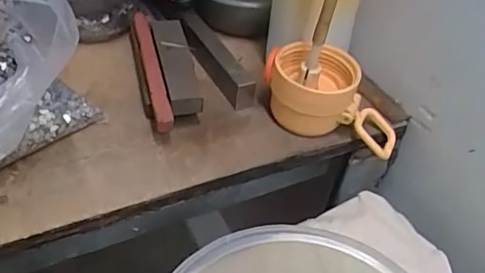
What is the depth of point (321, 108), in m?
0.36
